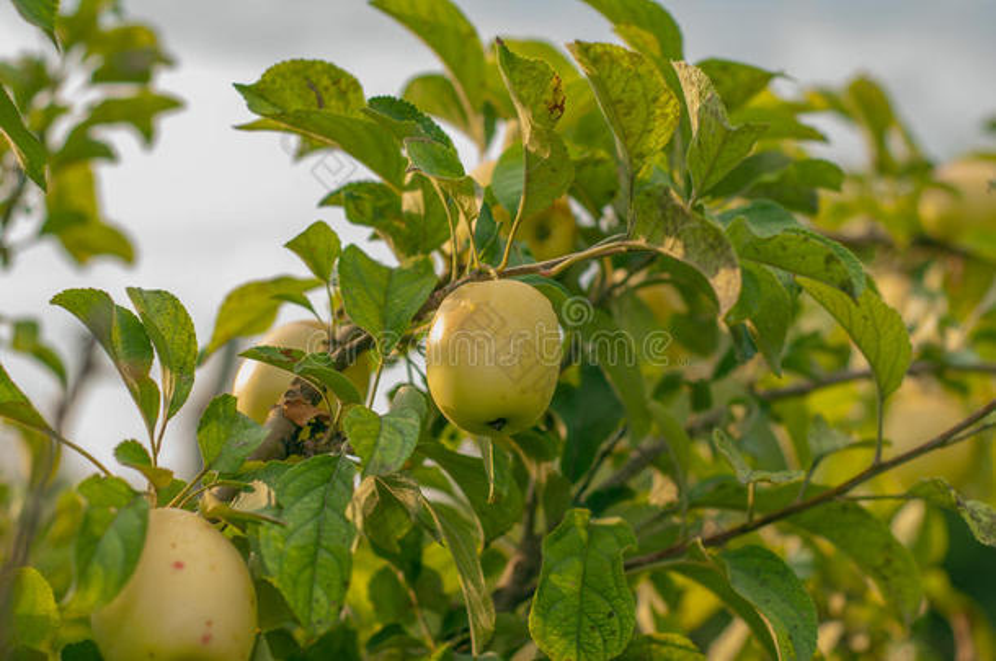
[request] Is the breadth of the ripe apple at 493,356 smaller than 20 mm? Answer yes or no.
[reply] no
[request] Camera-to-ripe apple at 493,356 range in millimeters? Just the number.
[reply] 634
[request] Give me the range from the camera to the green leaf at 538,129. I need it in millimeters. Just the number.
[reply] 649
